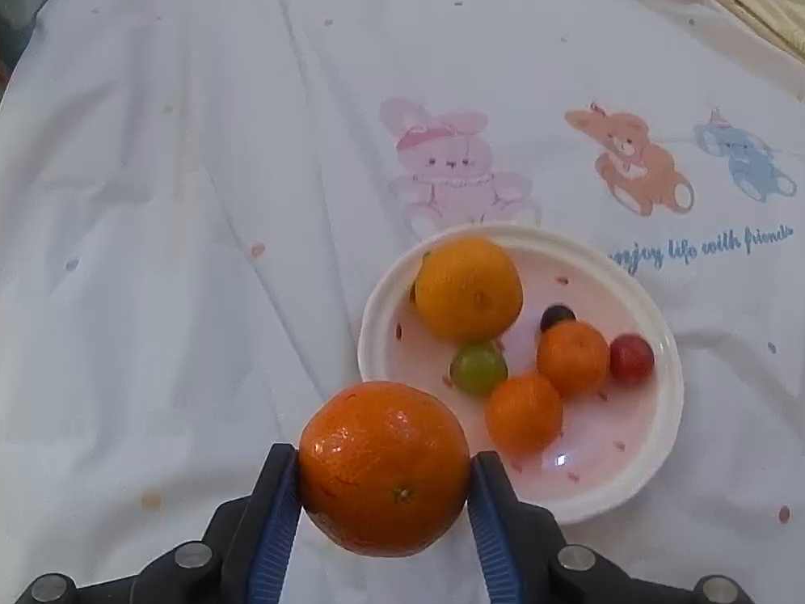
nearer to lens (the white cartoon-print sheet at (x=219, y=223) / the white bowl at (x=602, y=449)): white bowl
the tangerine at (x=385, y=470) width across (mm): 39
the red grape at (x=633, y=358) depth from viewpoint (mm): 270
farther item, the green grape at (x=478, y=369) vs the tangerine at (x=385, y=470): green grape
